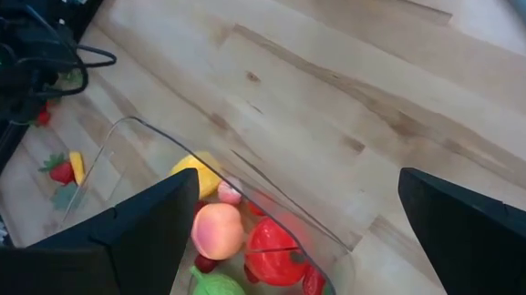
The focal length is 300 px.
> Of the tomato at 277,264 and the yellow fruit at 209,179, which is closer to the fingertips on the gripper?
The tomato.
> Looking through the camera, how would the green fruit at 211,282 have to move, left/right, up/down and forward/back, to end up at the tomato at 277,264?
0.062 meters right, 0.032 meters up, 0.033 meters back.
